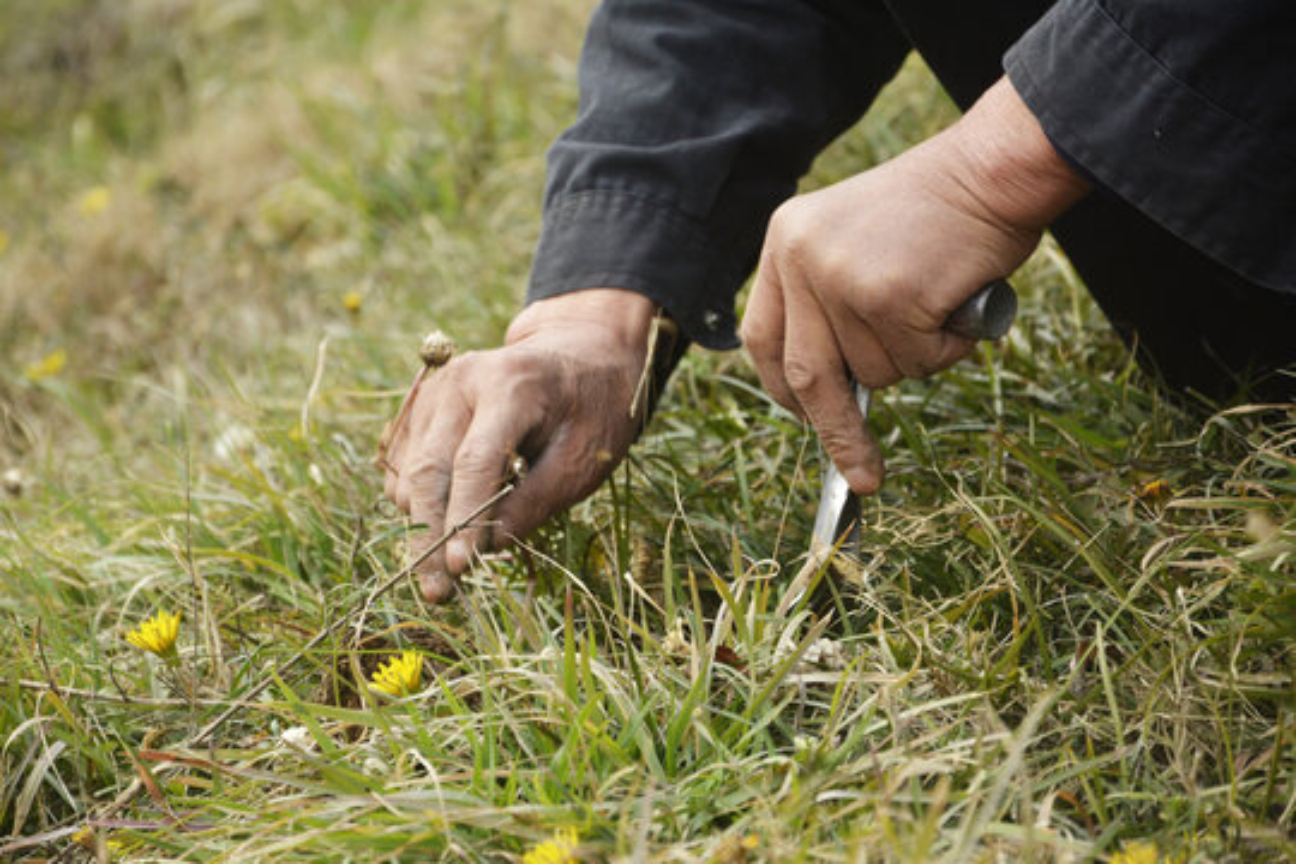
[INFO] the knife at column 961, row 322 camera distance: 70.4 centimeters.
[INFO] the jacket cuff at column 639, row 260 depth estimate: 82.8 centimeters.
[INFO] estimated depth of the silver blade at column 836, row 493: 76.4 centimeters.
